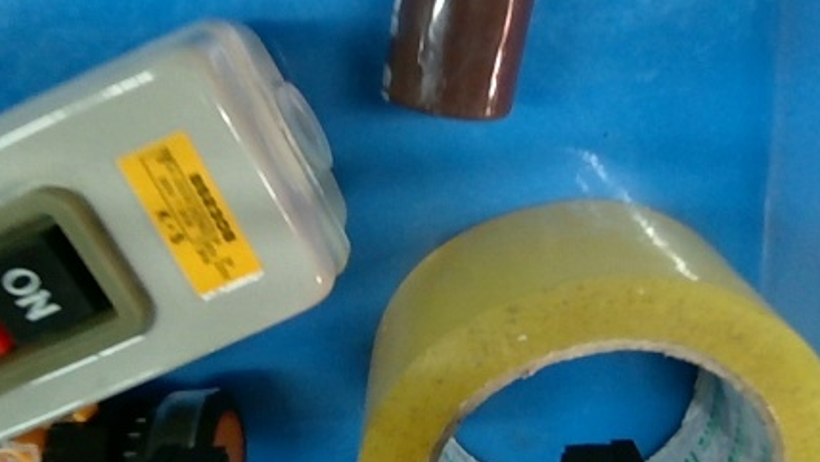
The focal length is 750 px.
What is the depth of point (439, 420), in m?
0.16
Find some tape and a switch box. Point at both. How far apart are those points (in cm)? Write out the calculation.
Tape: at (545, 286), depth ≈ 15.3 cm
Switch box: at (144, 215), depth ≈ 13.8 cm
Offset in the image plane ≈ 7.8 cm
Depth offset = 15.3 − 13.8 = 1.5 cm
Straight-line distance = √(offset in the image plane² + depth offset²) = √(7.8² + 1.5²) = 7.9 cm
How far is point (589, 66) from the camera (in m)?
0.18
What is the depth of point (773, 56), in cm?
18.3
